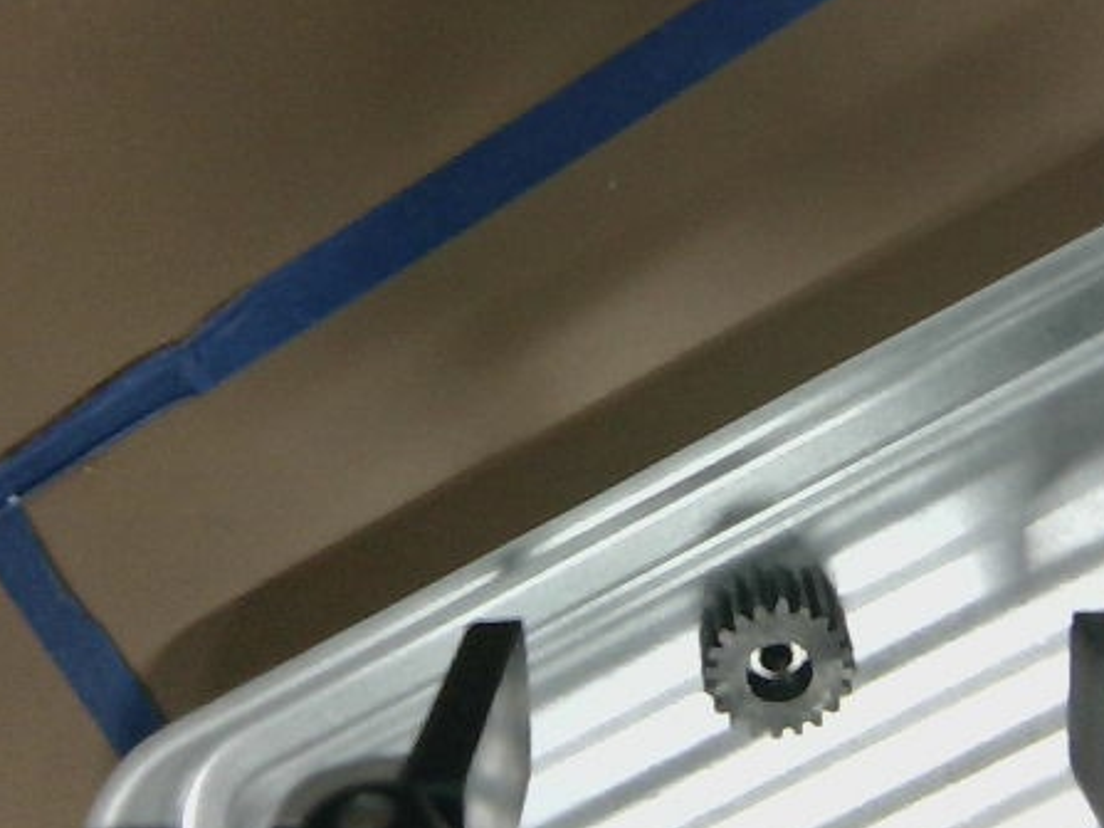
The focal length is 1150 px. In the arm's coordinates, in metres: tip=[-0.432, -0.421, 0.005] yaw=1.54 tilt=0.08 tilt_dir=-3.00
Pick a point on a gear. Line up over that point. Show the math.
Gear: pixel (771, 636)
Spot straight below the gripper: (793, 665)
Gap right in the image ≈ -0.003 m
Gap up in the image ≈ 0.004 m
Image right, in the arm's axes = (cos(yaw), sin(yaw)) = (cos(1.54), sin(1.54)) = (0.031, 1.000)
Image up, in the arm's axes = (-sin(yaw), cos(yaw)) = (-1.000, 0.031)
Move = gap right * image right + gap up * image up = -0.003 * (0.031, 1.000) + 0.004 * (-1.000, 0.031) = (-0.004, -0.003) m
Target = tip + move = (-0.432, -0.421) + (-0.004, -0.003) = (-0.436, -0.424) m
Distance to move = sqrt((-0.004)^2 + (-0.003)^2) = 0.005 m
Already lined up (within 0.02 m)? 0.005 < 0.02, so yes
